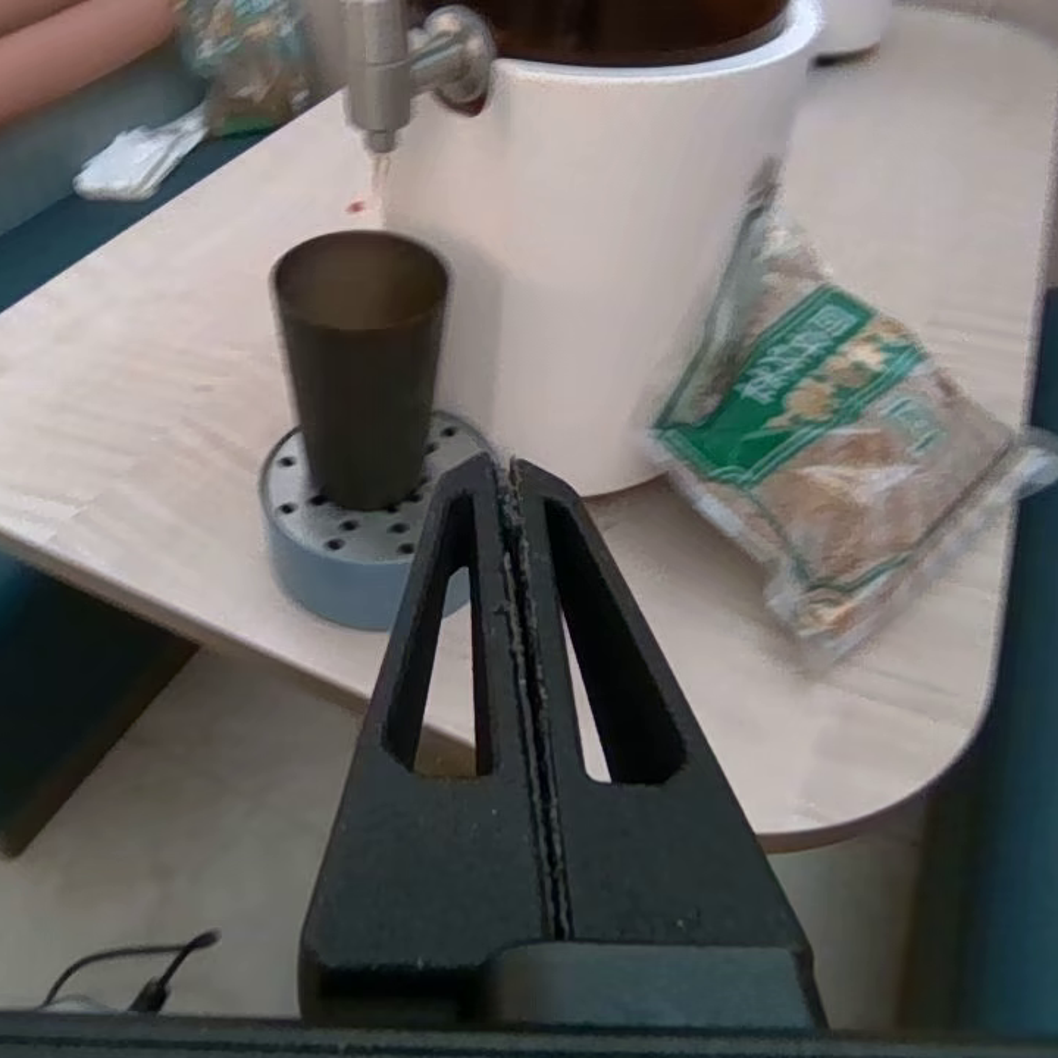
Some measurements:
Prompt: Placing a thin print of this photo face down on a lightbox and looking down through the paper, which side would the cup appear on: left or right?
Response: right

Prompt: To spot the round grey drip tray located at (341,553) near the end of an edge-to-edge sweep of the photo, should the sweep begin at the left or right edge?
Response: right

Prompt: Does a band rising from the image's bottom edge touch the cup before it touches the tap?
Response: yes

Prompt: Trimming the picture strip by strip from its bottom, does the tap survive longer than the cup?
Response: yes

